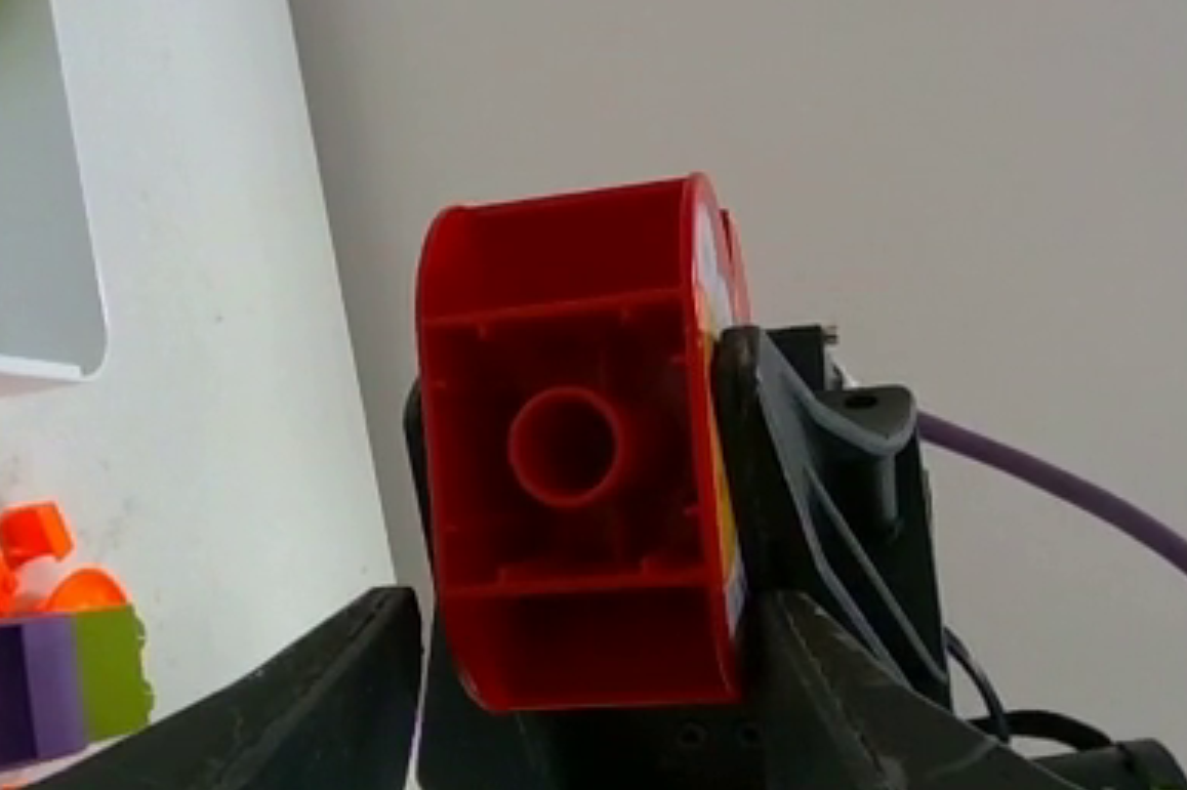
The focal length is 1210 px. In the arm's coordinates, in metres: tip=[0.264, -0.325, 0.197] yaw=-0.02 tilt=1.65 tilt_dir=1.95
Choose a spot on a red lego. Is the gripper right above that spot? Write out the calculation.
Red lego: pixel (570, 312)
Where the gripper would land: (602, 612)
Offset right in the picture: about -0.037 m
Offset up in the picture: about 0.004 m
Picture right, in the arm's axes = (cos(yaw), sin(yaw)) = (cos(-0.02), sin(-0.02)) = (1.000, -0.020)
Picture up, in the arm's axes = (-sin(yaw), cos(yaw)) = (0.020, 1.000)
Move = offset right * picture right + offset up * picture up = -0.037 * (1.000, -0.020) + 0.004 * (0.020, 1.000) = (-0.037, 0.005) m
Target = tip + move = (0.264, -0.325) + (-0.037, 0.005) = (0.227, -0.320) m
Distance to move = sqrt((-0.037)^2 + 0.005^2) = 0.037 m
Lined up (within 0.02 m)? 0.037 >= 0.02, so no
